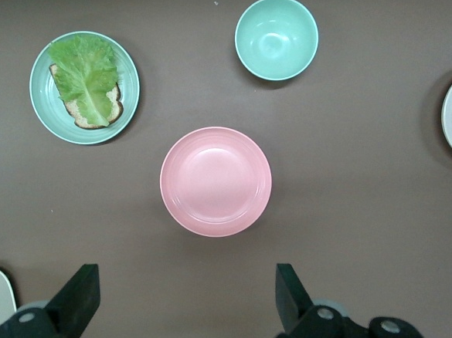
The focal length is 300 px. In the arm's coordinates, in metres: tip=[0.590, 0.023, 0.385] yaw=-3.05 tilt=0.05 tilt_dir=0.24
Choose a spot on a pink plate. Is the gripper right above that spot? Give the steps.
Pink plate: pixel (216, 181)
Going straight down, the gripper lands at: (212, 171)
Error right in the image ≈ 0.008 m
Error up in the image ≈ -0.020 m
Image right, in the arm's axes = (cos(yaw), sin(yaw)) = (cos(-3.05), sin(-3.05)) = (-0.996, -0.091)
Image up, in the arm's axes = (-sin(yaw), cos(yaw)) = (0.091, -0.996)
Move = error right * image right + error up * image up = 0.008 * (-0.996, -0.091) + (-0.020) * (0.091, -0.996) = (-0.010, 0.019) m
Goal = tip + move = (0.590, 0.023) + (-0.010, 0.019) = (0.580, 0.042) m
Distance to move = sqrt((-0.010)^2 + 0.019^2) = 0.021 m
Lined up (within 0.02 m)? 0.021 >= 0.02, so no
